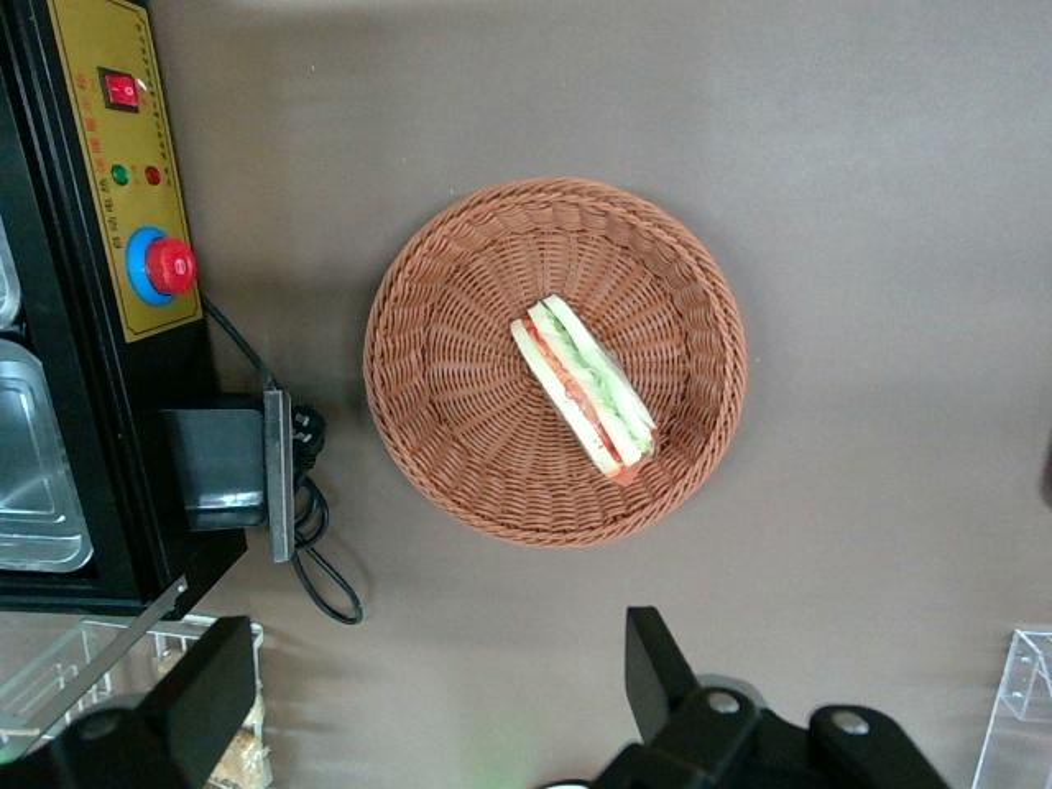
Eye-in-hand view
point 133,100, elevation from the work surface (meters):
0.052
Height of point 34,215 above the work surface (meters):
0.147
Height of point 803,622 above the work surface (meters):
0.000
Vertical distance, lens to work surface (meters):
0.524
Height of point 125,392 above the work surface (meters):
0.127
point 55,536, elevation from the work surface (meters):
0.123
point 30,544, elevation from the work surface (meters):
0.122
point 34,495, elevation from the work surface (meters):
0.121
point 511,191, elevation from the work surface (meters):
0.055
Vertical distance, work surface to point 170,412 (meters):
0.086
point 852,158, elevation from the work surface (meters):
0.000
